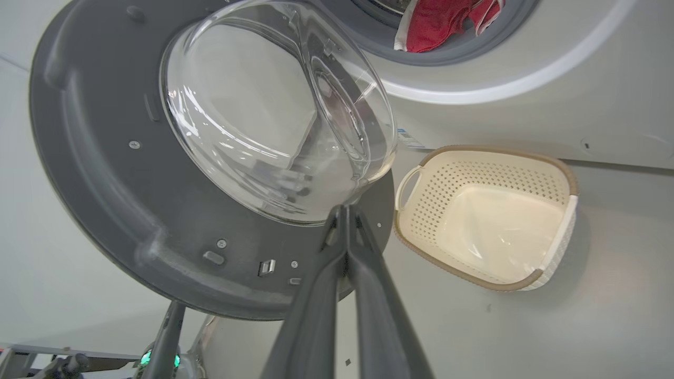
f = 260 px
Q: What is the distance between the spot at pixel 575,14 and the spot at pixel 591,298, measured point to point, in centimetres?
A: 40.5
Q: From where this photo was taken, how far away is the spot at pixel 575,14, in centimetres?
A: 27.4
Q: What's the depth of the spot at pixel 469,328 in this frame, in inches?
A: 20.6
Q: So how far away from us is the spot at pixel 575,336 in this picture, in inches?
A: 15.6
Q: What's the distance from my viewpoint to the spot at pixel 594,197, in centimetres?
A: 44.6
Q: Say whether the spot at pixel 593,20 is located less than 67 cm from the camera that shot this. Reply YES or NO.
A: YES
